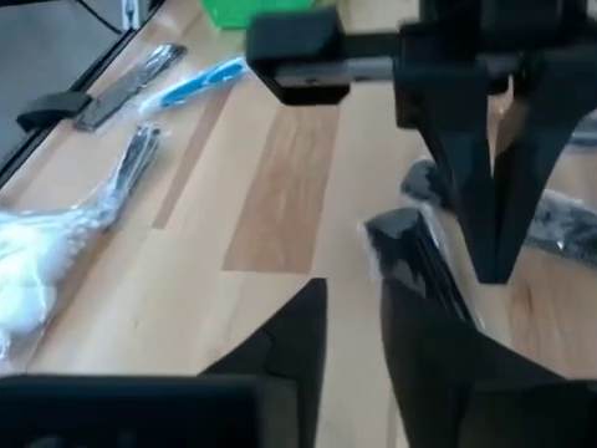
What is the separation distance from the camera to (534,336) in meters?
0.156

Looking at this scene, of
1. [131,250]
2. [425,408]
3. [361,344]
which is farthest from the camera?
[131,250]

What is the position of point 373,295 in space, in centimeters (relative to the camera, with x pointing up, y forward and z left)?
(-3.2, 18.2, -3.4)

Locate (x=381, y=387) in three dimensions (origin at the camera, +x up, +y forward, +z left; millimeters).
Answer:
(-64, 156, -32)

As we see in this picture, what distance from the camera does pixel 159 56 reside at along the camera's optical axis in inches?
14.85

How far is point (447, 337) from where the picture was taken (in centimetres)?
7.0

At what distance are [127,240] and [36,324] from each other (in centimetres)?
6.0

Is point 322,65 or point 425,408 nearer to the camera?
point 425,408

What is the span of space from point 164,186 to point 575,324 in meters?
0.230

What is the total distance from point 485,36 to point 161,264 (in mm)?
181

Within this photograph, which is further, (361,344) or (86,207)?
(86,207)

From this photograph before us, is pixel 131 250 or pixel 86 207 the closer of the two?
pixel 131 250

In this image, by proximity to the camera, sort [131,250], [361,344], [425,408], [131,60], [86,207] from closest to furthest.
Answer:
[425,408]
[361,344]
[131,250]
[86,207]
[131,60]

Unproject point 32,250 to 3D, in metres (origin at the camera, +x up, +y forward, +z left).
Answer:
(-0.014, 0.213, 0.137)

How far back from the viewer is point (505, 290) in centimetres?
17.1

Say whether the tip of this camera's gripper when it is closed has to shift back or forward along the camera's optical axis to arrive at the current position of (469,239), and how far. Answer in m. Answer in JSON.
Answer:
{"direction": "forward", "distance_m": 0.036}

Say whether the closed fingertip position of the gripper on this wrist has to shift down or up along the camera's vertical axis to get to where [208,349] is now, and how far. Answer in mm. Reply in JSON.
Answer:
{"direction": "down", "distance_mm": 36}

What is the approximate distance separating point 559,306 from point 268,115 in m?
0.213

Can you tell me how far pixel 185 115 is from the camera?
309mm

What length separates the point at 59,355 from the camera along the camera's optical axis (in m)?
0.194

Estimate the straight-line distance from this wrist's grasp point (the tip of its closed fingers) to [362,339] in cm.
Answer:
6.9

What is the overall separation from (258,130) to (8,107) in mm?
2451

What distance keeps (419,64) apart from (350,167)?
0.348ft

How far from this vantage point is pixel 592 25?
0.126 metres

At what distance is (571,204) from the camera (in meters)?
0.191

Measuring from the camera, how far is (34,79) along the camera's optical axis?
7.623ft

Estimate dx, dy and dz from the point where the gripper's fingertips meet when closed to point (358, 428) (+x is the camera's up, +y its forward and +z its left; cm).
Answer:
(-5.7, 3.9, -0.7)
